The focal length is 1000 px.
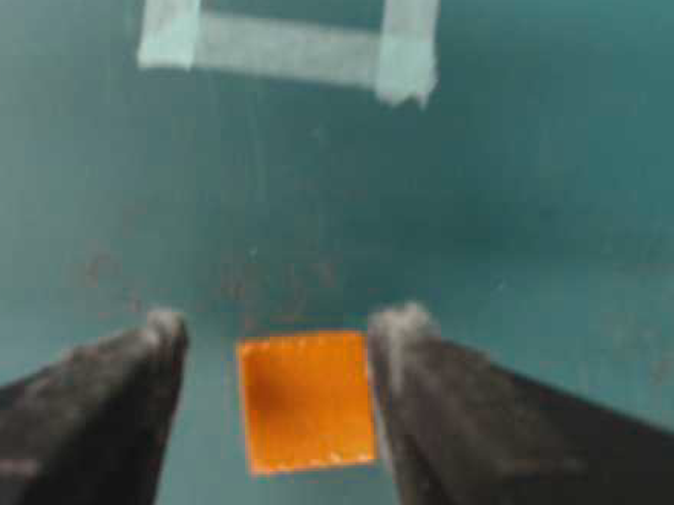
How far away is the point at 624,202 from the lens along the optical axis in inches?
8.81

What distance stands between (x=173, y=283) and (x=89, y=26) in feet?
0.186

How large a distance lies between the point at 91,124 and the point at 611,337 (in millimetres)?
121

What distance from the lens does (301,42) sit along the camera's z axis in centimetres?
21.6

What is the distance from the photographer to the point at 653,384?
0.722ft

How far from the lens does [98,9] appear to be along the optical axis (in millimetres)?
210

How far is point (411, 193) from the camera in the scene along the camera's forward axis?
21.6 centimetres

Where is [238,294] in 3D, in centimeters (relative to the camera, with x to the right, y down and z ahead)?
(-2.1, 0.9, 20.7)

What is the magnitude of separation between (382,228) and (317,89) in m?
0.033

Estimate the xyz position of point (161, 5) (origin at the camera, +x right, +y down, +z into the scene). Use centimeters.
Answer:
(-3.7, -5.2, 21.2)

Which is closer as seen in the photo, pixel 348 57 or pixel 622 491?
pixel 622 491

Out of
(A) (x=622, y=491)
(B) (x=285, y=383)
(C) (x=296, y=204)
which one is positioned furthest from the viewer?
(C) (x=296, y=204)

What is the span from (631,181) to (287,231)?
0.255 ft

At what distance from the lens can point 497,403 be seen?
0.352 feet

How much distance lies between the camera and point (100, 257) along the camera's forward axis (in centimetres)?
20.4

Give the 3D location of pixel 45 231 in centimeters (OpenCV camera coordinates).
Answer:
(-6.0, -0.4, 20.3)

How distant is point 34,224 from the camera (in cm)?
20.3

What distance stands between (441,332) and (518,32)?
0.069 meters

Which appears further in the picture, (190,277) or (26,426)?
(190,277)

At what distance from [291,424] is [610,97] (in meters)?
0.105

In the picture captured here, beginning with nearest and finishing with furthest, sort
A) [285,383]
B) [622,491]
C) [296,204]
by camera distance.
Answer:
1. [622,491]
2. [285,383]
3. [296,204]

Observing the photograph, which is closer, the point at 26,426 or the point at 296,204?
the point at 26,426

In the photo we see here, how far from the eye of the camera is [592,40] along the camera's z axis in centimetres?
22.7
